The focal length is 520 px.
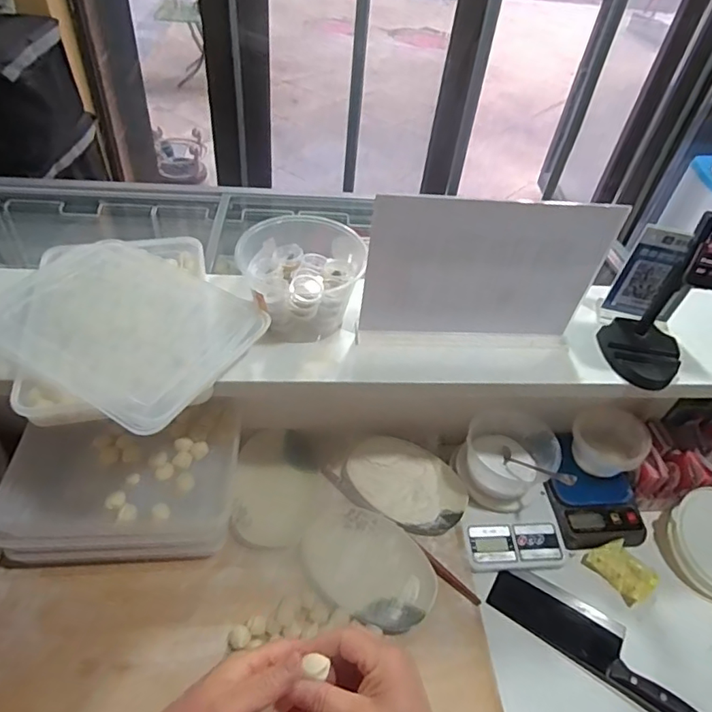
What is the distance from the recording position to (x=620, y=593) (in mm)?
791

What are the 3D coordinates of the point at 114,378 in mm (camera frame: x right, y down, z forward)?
(-274, 25, 590)

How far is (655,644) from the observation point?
752mm

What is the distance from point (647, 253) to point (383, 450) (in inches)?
19.24

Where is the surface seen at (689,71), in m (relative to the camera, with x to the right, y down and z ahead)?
(1.269, -1.083, 1.962)

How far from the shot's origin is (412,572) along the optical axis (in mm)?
747

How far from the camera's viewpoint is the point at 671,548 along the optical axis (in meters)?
0.847

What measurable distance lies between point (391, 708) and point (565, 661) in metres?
0.479

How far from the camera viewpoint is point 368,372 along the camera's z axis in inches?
27.33

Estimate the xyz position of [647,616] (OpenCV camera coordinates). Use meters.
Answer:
(0.431, 0.385, 0.780)

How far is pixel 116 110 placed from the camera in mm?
2011

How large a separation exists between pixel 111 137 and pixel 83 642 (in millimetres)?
1923

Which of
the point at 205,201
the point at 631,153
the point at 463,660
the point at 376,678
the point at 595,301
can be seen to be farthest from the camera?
the point at 631,153

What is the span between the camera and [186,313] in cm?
67.4

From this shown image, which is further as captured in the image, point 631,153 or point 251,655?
point 631,153

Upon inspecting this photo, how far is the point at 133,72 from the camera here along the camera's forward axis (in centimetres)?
205.2

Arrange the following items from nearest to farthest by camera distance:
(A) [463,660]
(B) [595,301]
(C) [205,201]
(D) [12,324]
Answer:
(D) [12,324], (A) [463,660], (B) [595,301], (C) [205,201]

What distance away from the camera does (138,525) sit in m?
0.668

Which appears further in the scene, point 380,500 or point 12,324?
point 380,500

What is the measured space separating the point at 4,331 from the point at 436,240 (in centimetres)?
52.2

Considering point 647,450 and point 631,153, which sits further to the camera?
point 631,153

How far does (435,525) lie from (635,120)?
219.8 centimetres

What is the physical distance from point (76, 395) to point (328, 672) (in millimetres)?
384
